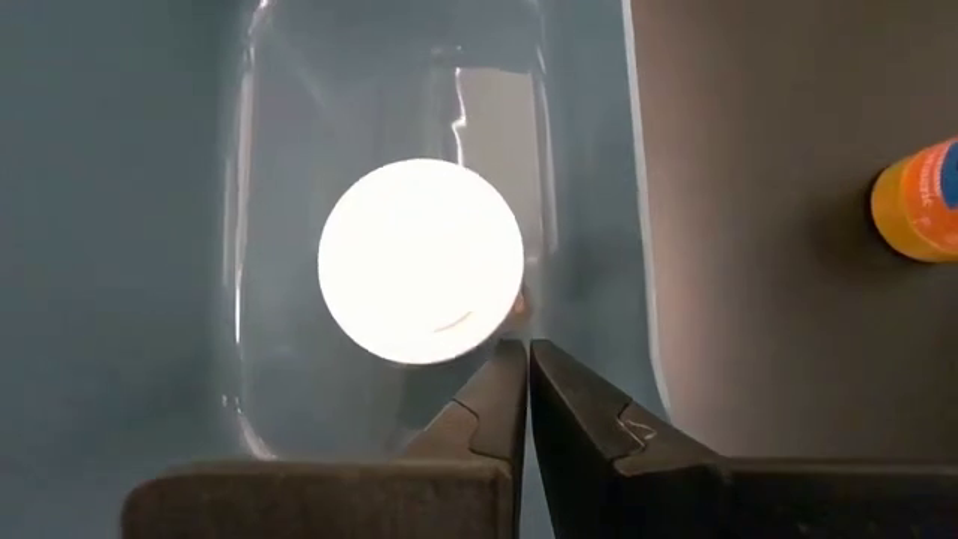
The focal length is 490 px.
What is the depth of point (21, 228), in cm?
13.4
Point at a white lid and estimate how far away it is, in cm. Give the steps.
Location: (421, 261)
Edge pixels: (318, 261), (523, 261)
Size in pixels = 523 - 318 = 205 px
Real size: about 4.4 cm
Distance = focal length * real size / size in pixels = 490 * 4.4 / 205 = 10.5 cm
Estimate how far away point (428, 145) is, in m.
0.221
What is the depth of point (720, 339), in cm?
20.7
